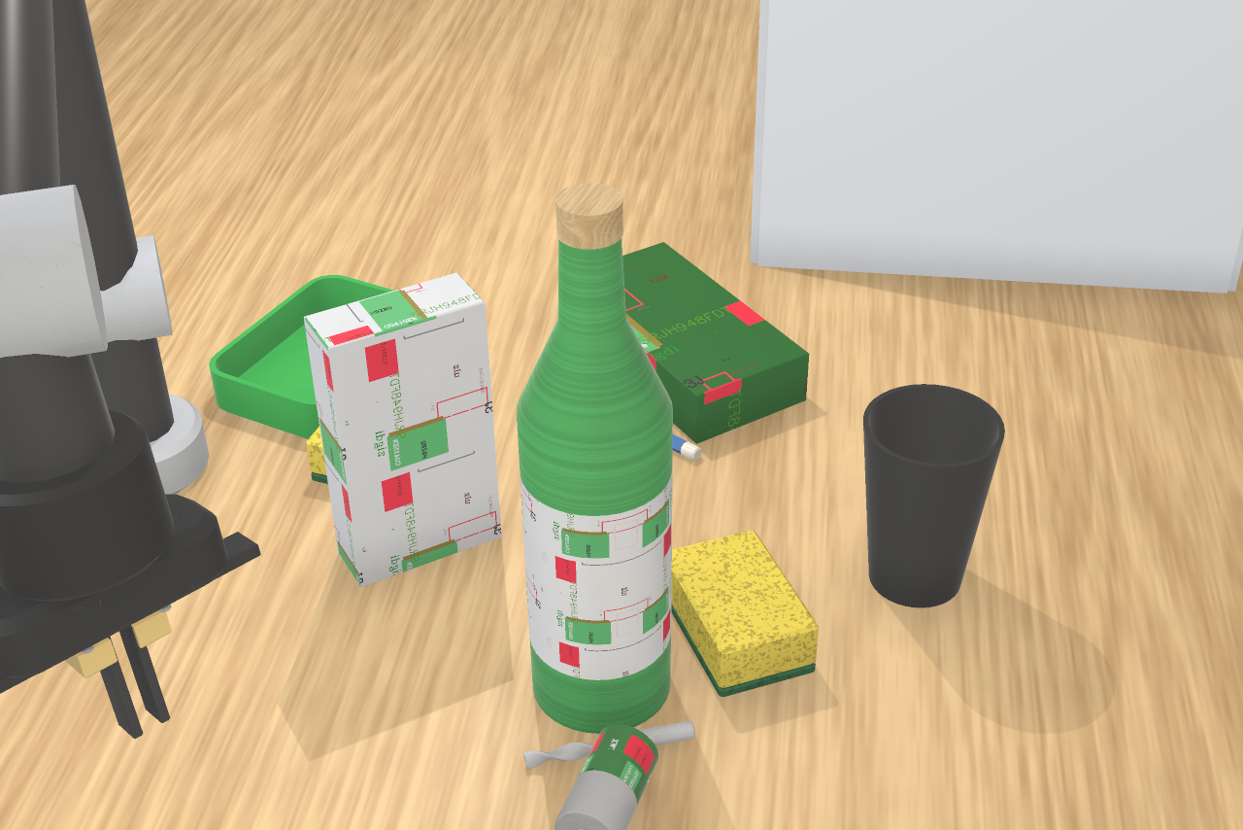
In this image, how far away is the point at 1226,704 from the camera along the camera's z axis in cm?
89.9

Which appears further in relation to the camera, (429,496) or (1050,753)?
(429,496)

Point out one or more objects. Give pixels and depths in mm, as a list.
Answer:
- sponge (741, 613): 909 mm

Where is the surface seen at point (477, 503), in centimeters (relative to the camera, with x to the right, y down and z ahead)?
(-8.6, 5.3, 99.3)

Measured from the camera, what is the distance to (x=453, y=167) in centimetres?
140.8

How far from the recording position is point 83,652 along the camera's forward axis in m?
0.643

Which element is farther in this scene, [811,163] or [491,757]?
[811,163]

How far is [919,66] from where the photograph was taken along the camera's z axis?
116.1 cm

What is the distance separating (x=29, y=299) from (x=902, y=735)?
20.27 inches

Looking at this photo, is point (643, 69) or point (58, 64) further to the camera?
point (643, 69)

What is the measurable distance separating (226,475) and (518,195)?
0.406m

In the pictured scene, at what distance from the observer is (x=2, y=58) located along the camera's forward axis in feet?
2.119

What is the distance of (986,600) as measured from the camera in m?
0.967

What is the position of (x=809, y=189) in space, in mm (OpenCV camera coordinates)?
(139, -167, 1228)

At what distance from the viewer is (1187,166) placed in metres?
1.179

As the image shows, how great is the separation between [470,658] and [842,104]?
1.641 feet

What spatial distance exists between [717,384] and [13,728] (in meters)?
0.469

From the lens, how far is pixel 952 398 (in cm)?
94.7
